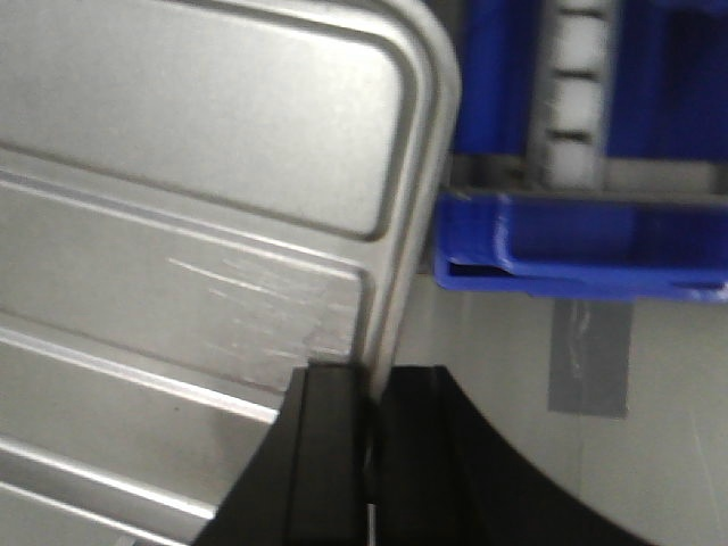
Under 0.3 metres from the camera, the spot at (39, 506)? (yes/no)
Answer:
Yes
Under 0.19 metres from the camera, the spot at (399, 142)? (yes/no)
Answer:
Yes
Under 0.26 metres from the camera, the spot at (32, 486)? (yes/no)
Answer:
Yes
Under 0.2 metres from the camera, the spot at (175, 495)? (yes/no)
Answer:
Yes
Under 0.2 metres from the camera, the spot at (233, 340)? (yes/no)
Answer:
Yes
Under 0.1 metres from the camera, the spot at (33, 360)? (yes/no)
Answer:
No
